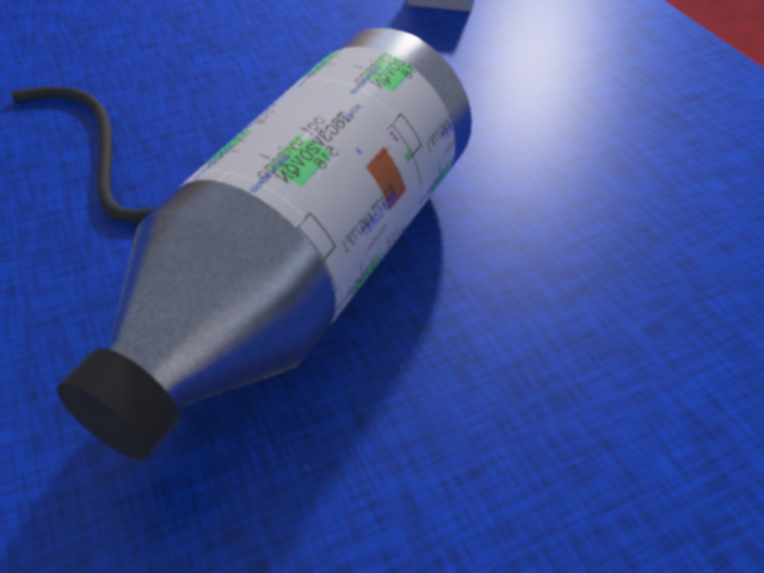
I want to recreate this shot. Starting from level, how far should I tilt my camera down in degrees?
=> 48
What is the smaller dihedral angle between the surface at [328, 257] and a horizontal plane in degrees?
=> 63
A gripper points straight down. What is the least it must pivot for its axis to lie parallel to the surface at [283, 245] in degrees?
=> 51
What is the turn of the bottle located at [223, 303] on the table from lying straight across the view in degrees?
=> 61
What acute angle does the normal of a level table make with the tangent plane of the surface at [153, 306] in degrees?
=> 60
